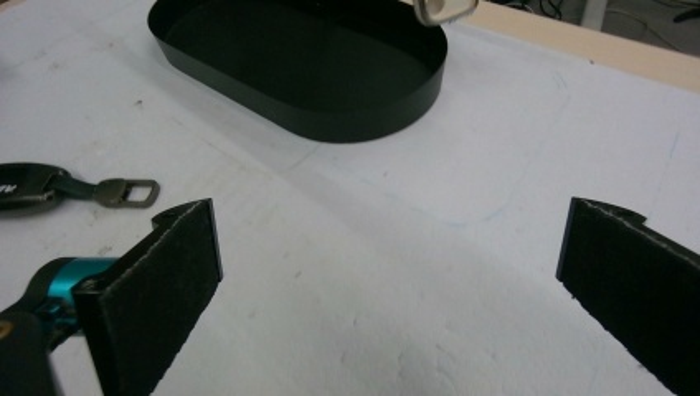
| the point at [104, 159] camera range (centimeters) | 27.1 |
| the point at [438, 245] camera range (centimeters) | 20.8 |
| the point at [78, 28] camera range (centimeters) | 39.3 |
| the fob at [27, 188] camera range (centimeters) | 23.5 |
